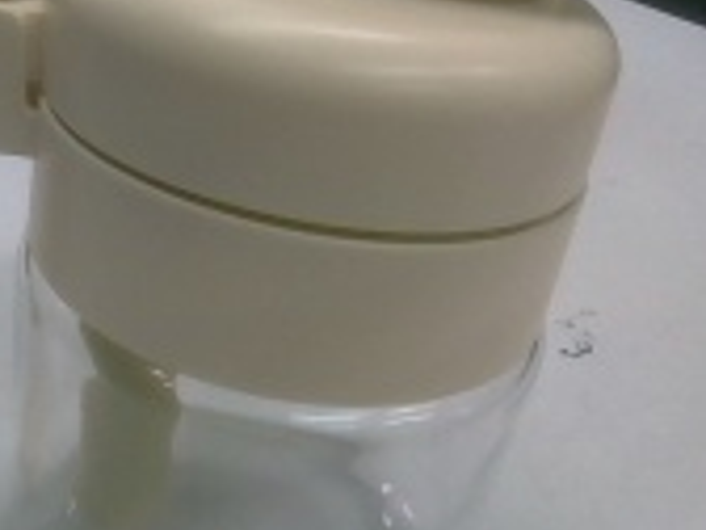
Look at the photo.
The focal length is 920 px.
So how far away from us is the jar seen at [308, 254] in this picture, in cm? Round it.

Approx. 11 centimeters

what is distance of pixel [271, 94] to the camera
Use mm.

Approx. 98 millimeters

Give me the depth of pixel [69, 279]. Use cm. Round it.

Approx. 12 centimeters

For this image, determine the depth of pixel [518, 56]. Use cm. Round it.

Approx. 11 centimeters

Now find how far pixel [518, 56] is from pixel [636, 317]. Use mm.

Approx. 211 millimeters

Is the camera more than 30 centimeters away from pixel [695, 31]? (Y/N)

Y

